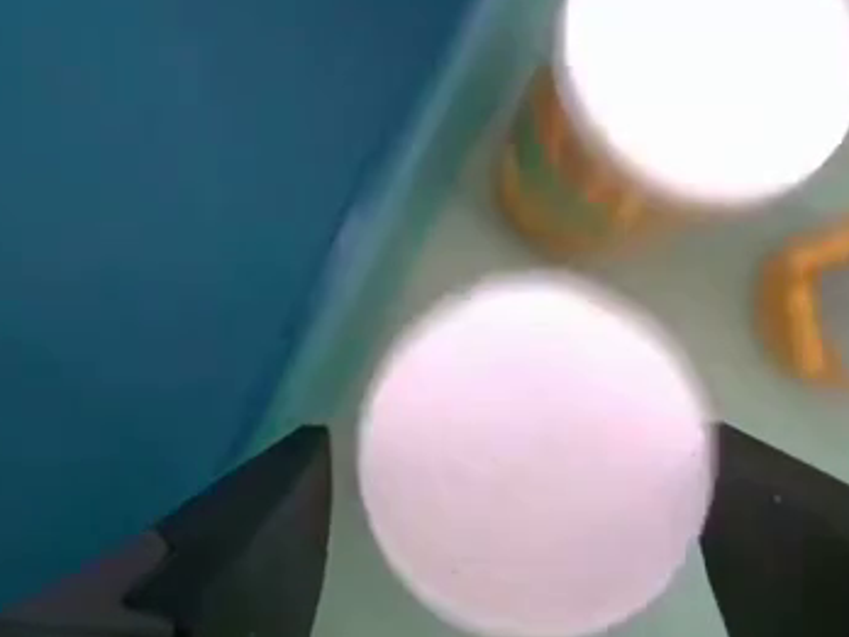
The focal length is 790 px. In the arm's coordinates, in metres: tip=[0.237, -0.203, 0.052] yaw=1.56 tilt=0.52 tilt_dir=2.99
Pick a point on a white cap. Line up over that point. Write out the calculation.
White cap: pixel (535, 469)
Going straight down, the gripper lands at: (501, 446)
Gap right in the picture ≈ 0.000 m
Gap up in the picture ≈ -0.002 m
Picture right, in the arm's axes = (cos(yaw), sin(yaw)) = (cos(1.56), sin(1.56)) = (0.011, 1.000)
Picture up, in the arm's axes = (-sin(yaw), cos(yaw)) = (-1.000, 0.011)
Move = gap right · picture right + gap up · picture up = 0.000 · (0.011, 1.000) + (-0.002) · (-1.000, 0.011) = (0.002, 0.000) m
New position = tip + move = (0.237, -0.203) + (0.002, 0.000) = (0.239, -0.203) m
Length of the move = √(0.002² + 0.000²) = 0.002 m
Lined up to begin with (within 0.02 m)? 0.002 < 0.02, so yes
